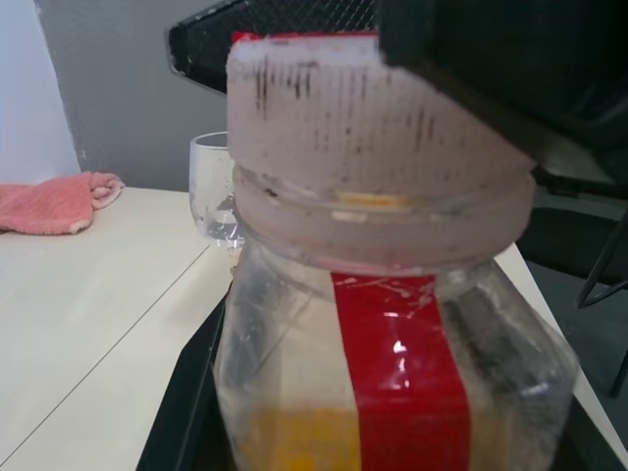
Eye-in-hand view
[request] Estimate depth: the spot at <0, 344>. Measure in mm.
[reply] roughly 318mm
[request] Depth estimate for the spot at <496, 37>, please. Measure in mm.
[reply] roughly 36mm
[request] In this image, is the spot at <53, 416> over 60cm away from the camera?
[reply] no
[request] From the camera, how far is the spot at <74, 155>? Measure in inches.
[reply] roughly 28.2in
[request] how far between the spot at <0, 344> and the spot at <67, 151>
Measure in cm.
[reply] roughly 49.3cm
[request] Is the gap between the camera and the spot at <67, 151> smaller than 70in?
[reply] yes
